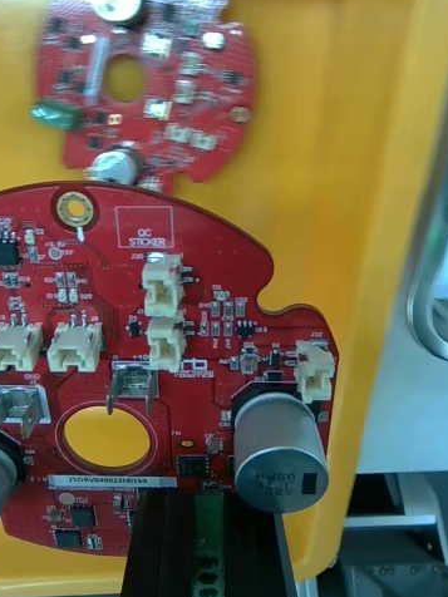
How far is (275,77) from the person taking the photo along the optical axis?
8.24 inches

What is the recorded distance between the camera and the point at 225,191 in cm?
23.0

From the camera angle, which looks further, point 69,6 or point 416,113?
point 69,6

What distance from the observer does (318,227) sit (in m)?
0.234

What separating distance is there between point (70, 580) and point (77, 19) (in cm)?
25.7

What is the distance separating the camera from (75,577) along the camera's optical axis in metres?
0.247

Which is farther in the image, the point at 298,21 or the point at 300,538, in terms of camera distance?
the point at 300,538

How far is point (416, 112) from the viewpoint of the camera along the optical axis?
0.160 m

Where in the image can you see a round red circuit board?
(112, 359)

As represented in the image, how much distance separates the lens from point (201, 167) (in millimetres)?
210

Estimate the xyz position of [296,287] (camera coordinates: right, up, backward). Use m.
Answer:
(0.038, 0.006, -0.259)

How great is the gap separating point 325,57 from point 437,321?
5.54 inches

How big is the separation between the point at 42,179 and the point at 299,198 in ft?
0.393

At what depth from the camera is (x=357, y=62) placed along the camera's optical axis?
18.9 cm

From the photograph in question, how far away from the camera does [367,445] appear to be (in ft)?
1.063

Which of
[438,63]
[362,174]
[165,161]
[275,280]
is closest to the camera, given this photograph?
[438,63]

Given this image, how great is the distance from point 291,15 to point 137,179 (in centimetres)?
9.4

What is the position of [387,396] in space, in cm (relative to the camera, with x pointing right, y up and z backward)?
(9.9, -6.0, -30.6)
